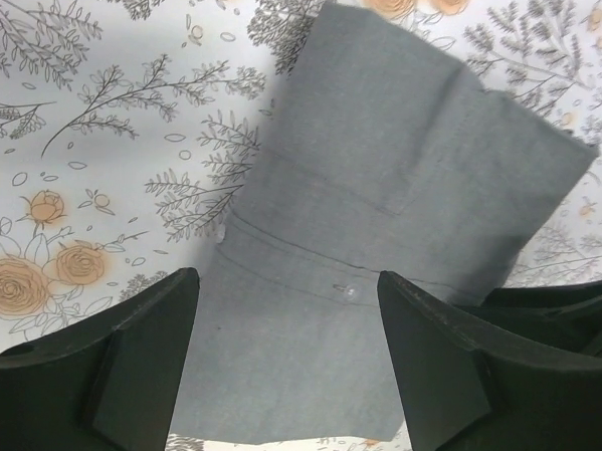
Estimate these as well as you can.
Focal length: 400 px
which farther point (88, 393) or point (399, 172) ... point (399, 172)
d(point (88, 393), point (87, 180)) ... 18.0 cm
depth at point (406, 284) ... 12.5 cm
